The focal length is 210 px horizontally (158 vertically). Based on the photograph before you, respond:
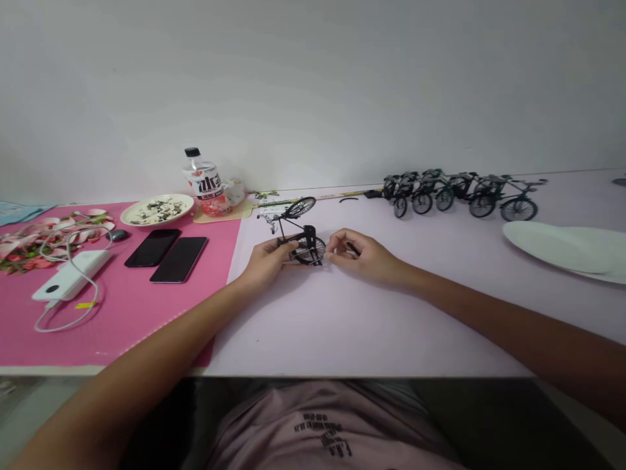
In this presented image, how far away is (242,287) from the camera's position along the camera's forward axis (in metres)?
0.289

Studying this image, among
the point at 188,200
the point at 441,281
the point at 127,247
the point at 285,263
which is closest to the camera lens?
the point at 441,281

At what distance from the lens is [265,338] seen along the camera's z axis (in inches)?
11.54

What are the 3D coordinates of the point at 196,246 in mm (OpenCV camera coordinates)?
(-275, 36, 446)

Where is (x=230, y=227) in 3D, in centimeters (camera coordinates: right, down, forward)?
(-22.0, -2.8, 51.6)

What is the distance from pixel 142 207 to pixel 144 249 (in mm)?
216

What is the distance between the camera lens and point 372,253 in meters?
0.338

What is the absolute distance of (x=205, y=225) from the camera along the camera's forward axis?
518mm

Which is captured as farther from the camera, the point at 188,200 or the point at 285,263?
the point at 188,200

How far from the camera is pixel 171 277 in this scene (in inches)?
14.45

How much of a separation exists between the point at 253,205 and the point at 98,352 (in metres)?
0.521

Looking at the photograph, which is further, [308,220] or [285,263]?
[308,220]

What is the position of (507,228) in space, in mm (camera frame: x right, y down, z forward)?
(361, -17, 469)

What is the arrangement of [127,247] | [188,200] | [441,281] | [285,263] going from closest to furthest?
[441,281], [285,263], [127,247], [188,200]

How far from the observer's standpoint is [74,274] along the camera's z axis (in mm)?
330

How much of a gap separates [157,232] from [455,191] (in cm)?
80.5

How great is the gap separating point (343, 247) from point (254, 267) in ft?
0.568

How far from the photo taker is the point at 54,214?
57.5cm

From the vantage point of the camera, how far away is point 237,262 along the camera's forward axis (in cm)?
41.3

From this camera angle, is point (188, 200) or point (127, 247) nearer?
point (127, 247)

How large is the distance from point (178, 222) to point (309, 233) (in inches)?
15.82

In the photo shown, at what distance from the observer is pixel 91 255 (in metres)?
0.376

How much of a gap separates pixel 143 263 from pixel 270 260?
0.319 m
